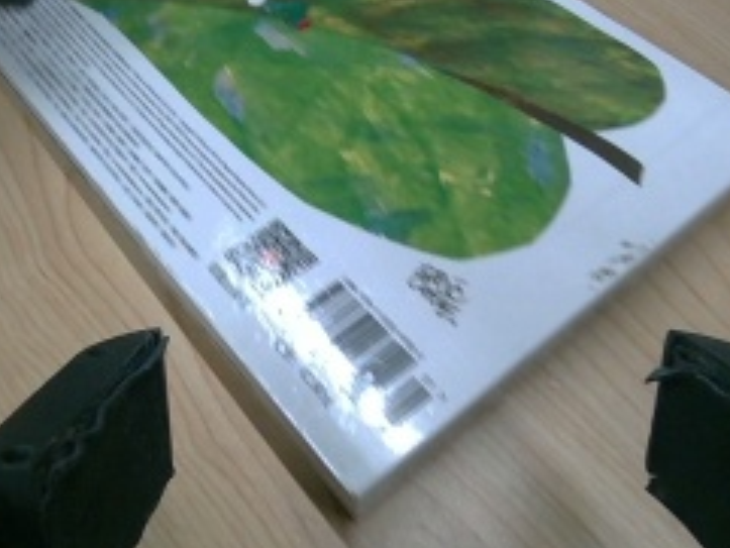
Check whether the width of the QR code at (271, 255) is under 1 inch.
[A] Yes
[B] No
[A]
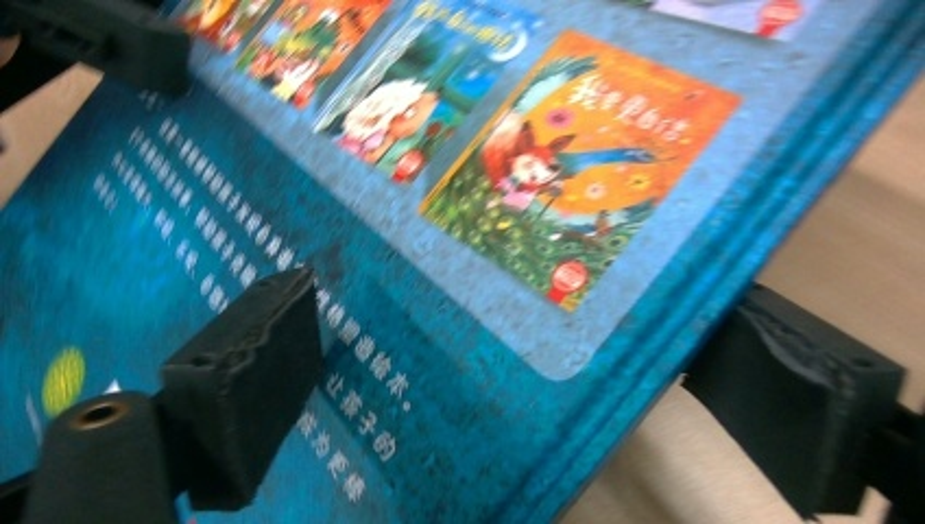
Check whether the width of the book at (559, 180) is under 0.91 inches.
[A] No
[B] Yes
[A]
